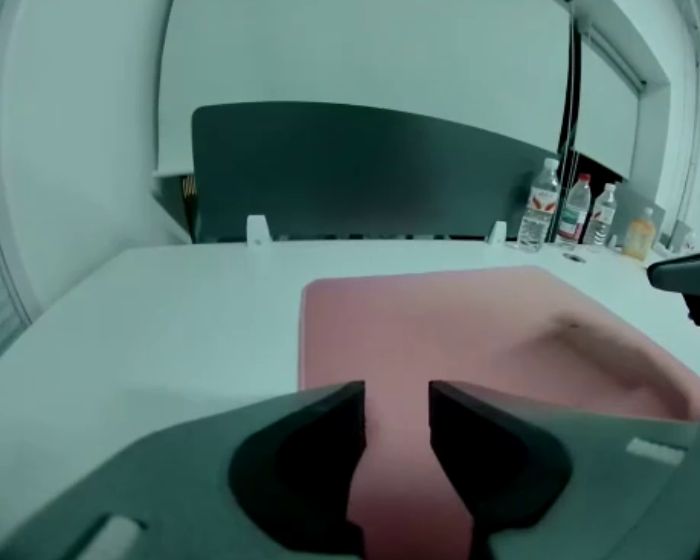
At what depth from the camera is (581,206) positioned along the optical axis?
1.317ft

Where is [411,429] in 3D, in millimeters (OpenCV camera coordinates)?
(36, 98, 132)

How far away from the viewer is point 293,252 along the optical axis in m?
0.408

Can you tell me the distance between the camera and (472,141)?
368 millimetres

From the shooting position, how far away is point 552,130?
514mm

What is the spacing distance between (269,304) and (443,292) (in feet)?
0.708

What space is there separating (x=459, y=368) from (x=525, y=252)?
1.438 ft

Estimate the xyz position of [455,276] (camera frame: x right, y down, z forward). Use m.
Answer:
(0.158, -0.004, 0.323)

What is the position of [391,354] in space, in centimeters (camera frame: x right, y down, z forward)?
(3.4, 6.6, 19.3)

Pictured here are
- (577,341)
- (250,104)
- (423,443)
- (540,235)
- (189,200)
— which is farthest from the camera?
(189,200)

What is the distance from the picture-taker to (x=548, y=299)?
25.4 centimetres

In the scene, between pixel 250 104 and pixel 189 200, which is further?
pixel 189 200

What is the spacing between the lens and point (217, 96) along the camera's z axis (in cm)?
44.1

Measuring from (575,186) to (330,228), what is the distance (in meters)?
0.652

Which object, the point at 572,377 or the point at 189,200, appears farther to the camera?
the point at 189,200

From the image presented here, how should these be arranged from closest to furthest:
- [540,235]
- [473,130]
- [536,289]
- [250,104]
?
[536,289] < [250,104] < [473,130] < [540,235]

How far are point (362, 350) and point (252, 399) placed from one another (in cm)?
9.6

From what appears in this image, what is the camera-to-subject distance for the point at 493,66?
0.424 metres

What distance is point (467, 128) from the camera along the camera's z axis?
1.170 ft

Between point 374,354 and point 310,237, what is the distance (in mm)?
316

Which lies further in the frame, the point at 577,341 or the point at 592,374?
the point at 577,341

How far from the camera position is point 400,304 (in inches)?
10.29

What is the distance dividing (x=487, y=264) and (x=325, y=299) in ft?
0.970
